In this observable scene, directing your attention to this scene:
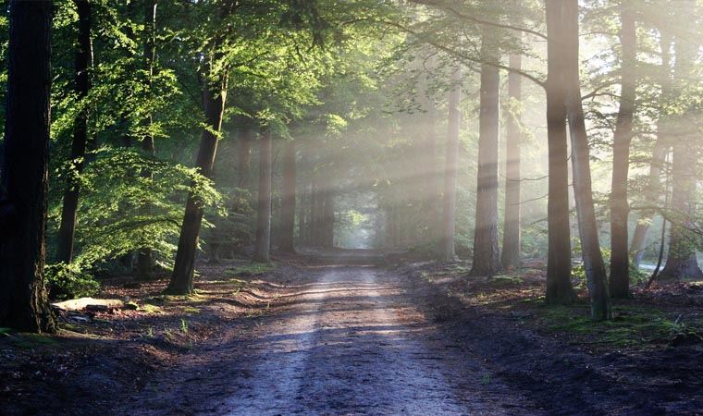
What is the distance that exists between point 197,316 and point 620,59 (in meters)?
13.3

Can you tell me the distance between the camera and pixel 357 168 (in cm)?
4300

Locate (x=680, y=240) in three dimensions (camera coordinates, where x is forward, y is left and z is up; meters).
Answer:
(15.42, -8.59, -0.86)

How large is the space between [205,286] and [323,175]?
83.4ft

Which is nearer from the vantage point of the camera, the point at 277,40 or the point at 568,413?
the point at 568,413

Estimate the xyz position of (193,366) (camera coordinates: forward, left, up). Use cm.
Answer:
(912, 244, -245)

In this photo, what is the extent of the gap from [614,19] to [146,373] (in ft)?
59.4

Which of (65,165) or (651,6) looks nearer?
(65,165)

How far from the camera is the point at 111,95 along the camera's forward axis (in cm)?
1336

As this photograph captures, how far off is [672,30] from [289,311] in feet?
44.5

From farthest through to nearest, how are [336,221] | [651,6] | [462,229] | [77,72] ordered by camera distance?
1. [336,221]
2. [462,229]
3. [651,6]
4. [77,72]

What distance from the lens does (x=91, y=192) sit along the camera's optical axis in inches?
553

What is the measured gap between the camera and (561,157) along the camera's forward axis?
45.1ft

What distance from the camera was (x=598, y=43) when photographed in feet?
98.8

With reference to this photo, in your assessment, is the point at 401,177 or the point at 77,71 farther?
the point at 401,177

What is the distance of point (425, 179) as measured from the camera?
118ft

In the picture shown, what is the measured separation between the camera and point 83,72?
13.5 m

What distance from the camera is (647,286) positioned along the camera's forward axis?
16.4 m

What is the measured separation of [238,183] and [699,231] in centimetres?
2167

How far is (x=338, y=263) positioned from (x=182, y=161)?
36.3 ft

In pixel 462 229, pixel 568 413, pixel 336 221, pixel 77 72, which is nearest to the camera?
pixel 568 413

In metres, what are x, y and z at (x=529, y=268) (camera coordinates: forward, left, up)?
(23.70, -7.15, -2.43)

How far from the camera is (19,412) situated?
5.89m
